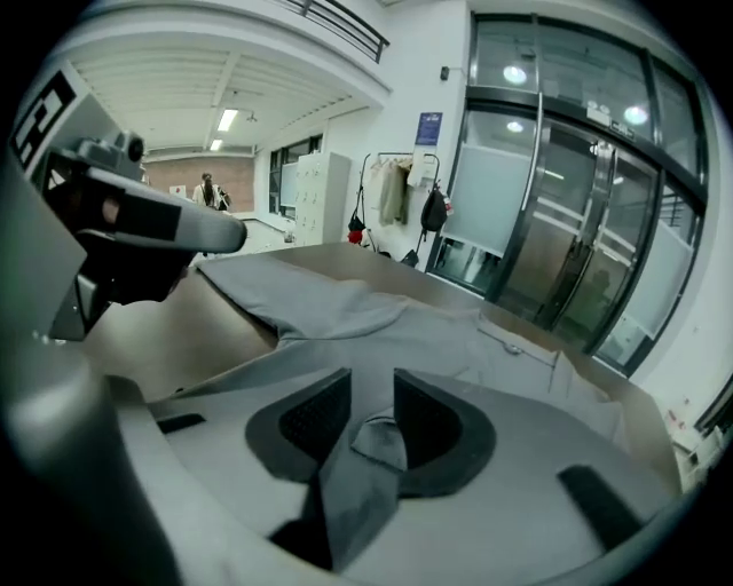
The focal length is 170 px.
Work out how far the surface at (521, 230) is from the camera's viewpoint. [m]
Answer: 1.523 m
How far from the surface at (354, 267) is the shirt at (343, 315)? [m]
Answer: 0.213 m
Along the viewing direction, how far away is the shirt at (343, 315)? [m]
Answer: 0.250 m
